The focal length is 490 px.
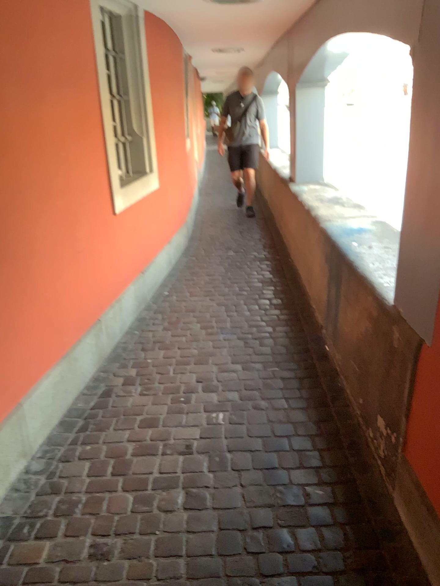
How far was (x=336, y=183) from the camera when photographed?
411cm

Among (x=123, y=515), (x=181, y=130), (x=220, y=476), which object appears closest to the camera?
(x=123, y=515)

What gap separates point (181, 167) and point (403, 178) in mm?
3385

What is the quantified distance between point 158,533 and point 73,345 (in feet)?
3.67

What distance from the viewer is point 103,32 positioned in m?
3.15

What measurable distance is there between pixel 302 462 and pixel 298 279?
2105mm

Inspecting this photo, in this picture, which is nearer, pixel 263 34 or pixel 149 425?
pixel 149 425

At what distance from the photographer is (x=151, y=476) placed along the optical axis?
1.92 m

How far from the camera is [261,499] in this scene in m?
1.78

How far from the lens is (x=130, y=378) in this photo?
103 inches

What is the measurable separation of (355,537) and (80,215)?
1910 mm

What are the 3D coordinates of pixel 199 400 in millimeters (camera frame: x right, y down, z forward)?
(-105, 535, 2393)

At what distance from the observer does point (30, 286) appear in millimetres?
2051

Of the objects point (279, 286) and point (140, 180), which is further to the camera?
point (279, 286)

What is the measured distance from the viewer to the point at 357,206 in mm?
3432

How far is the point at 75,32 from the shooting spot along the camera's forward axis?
2391 mm

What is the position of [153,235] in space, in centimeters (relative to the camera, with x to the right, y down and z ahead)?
(-53, -44, 387)

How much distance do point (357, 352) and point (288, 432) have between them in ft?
1.51

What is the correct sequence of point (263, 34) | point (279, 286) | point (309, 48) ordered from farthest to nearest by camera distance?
point (263, 34), point (279, 286), point (309, 48)

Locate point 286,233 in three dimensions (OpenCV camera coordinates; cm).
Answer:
(58, -51, 435)

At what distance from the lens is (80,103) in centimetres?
249

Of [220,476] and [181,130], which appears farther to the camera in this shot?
[181,130]

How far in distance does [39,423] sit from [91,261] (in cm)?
94
